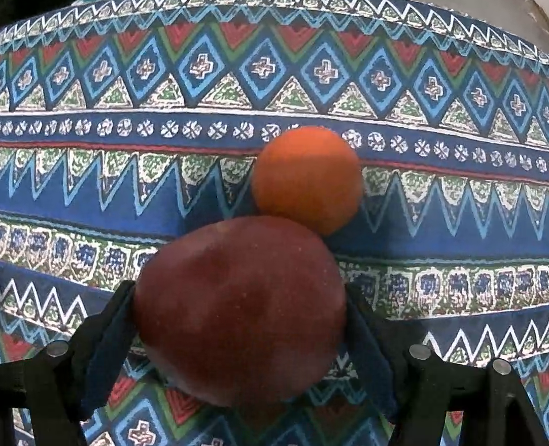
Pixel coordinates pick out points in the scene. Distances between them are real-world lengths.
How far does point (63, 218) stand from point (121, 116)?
6.9 centimetres

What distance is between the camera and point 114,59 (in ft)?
0.537

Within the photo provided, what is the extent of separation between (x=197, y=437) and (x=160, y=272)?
0.090 m

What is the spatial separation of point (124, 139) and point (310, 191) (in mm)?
113

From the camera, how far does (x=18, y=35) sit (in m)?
0.159

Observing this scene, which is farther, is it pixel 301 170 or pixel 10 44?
pixel 10 44

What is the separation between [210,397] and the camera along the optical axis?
0.092 metres

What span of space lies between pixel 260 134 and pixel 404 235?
0.091 m

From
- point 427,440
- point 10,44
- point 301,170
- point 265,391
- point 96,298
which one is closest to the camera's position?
point 427,440

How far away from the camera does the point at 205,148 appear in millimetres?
159

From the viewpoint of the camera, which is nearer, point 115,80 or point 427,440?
point 427,440

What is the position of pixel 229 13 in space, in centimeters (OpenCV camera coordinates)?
(-2.4, -12.7, 15.8)

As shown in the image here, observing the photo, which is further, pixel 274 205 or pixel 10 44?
pixel 10 44

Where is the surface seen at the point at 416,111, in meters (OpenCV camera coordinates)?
(0.086, -0.064, 0.163)

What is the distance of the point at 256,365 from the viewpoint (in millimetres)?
86

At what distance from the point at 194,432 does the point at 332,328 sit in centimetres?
8.9

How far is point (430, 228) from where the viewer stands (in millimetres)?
151

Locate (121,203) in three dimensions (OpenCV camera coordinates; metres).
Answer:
(-0.081, -0.010, 0.152)

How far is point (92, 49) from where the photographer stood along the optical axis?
16.3 cm

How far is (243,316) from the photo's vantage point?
84mm

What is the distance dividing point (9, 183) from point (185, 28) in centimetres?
15.2

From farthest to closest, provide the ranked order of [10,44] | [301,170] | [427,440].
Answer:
[10,44]
[301,170]
[427,440]

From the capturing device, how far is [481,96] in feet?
0.530
